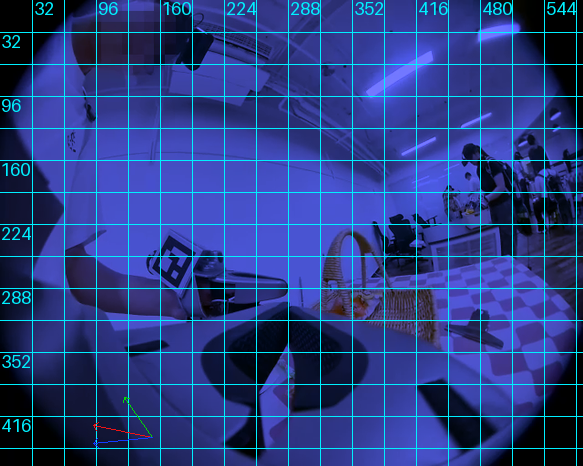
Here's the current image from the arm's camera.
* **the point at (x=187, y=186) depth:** 95 cm
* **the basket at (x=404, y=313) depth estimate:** 16 cm
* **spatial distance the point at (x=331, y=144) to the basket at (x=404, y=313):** 342 cm
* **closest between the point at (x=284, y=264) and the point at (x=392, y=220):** the point at (x=284, y=264)
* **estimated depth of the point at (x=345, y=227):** 218 cm
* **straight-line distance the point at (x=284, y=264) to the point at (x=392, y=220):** 285 cm
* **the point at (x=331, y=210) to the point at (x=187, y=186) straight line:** 183 cm
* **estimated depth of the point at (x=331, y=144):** 275 cm
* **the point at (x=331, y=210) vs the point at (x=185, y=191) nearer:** the point at (x=185, y=191)
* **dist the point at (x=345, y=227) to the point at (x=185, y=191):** 218 cm
